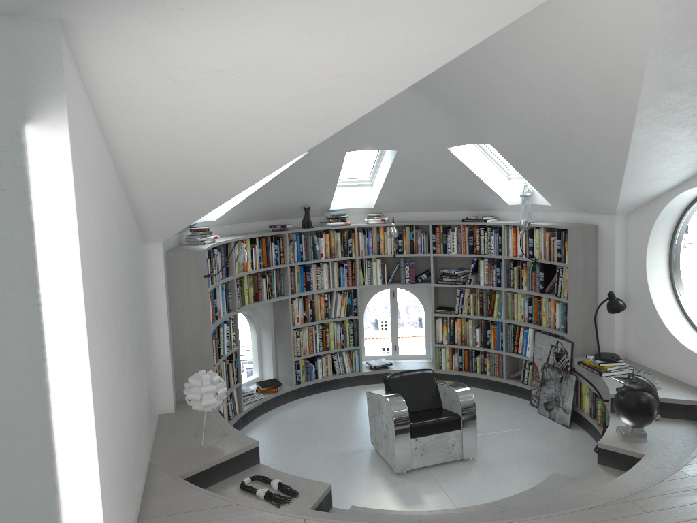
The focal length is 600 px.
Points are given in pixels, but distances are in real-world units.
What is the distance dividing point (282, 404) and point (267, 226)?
6.99 feet

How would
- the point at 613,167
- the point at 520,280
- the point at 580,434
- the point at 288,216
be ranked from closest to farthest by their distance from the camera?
1. the point at 613,167
2. the point at 580,434
3. the point at 520,280
4. the point at 288,216

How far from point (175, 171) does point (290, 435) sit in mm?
3529

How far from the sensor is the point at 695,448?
14.9 ft

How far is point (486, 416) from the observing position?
6.58m

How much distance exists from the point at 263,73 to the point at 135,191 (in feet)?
5.12

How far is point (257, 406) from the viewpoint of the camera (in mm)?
6790

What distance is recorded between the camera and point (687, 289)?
21.9 m

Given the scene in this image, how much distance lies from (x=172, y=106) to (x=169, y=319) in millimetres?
2658

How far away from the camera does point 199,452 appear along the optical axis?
440 centimetres

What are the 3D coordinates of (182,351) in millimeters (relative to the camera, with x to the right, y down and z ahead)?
(-1498, 968, 5430)

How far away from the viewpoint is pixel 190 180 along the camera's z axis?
155 inches

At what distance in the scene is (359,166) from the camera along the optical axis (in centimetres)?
2050

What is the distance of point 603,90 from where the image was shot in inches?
149

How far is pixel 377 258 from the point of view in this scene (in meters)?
7.75

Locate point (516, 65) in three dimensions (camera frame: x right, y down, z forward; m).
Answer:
(1.14, -1.21, 4.10)

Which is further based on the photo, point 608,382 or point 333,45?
point 608,382

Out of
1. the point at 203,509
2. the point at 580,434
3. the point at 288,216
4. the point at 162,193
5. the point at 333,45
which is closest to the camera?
the point at 333,45

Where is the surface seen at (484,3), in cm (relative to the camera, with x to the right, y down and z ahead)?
(59, -104, 260)

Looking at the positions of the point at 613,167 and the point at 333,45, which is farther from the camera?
the point at 613,167

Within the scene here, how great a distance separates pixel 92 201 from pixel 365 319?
1201 inches

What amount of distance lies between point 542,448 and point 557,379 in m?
0.88
